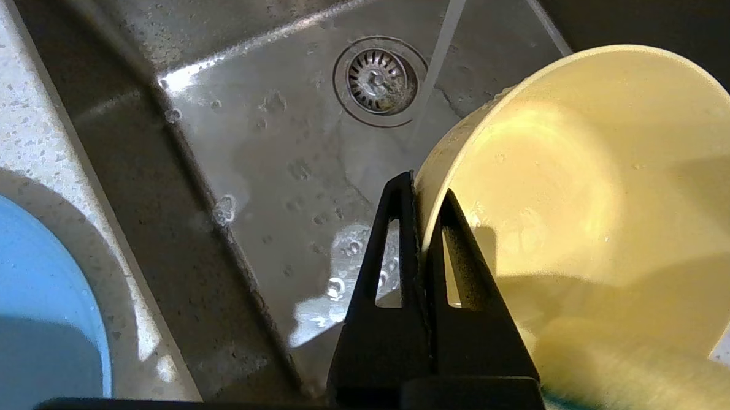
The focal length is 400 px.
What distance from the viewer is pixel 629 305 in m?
0.153

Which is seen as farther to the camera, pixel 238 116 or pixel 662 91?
pixel 238 116

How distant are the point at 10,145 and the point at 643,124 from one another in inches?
11.16

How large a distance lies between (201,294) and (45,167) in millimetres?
120

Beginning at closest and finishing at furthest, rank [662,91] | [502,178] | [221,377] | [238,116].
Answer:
1. [662,91]
2. [502,178]
3. [221,377]
4. [238,116]

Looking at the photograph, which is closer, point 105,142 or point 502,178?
point 502,178

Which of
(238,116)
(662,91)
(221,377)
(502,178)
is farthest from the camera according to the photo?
(238,116)

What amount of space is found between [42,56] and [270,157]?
8.88 inches

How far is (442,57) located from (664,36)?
222 mm

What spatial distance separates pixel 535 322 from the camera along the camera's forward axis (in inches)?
6.63

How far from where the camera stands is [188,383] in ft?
0.647

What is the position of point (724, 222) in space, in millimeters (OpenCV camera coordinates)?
(124, 6, 133)

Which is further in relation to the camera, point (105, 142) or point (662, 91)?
point (105, 142)

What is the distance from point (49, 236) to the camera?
0.573 feet

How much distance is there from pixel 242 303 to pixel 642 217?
0.314 metres

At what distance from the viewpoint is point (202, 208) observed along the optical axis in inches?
15.56

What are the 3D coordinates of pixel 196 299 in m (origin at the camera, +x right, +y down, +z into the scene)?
(-0.110, 0.062, 0.266)

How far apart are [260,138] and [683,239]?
15.07 inches

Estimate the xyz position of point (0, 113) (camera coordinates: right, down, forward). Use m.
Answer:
(-0.182, -0.046, 0.204)

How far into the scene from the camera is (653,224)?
15.3cm

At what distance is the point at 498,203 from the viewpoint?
16.8 cm

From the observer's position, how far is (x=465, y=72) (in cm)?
47.5

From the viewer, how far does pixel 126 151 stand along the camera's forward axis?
27.6cm
